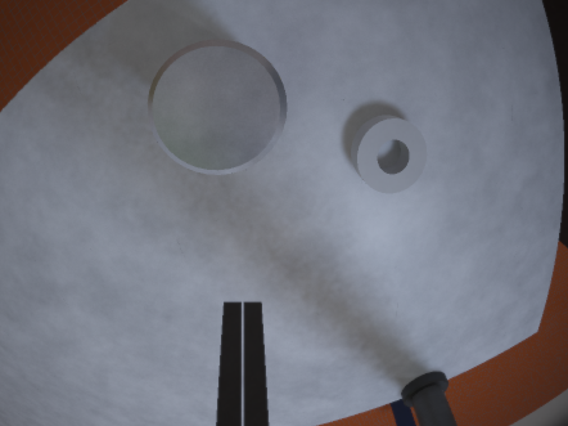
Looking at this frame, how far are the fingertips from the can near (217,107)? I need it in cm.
10.0 centimeters.
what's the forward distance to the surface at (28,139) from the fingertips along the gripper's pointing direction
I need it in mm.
Estimated 184 millimeters.
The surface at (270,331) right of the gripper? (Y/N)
Y
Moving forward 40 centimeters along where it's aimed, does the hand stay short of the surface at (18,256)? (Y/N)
N
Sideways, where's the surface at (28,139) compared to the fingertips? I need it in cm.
22.0 centimeters to the left, more or less.
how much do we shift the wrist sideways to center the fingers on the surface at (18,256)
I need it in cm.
Just about 29.2 centimeters to the left.
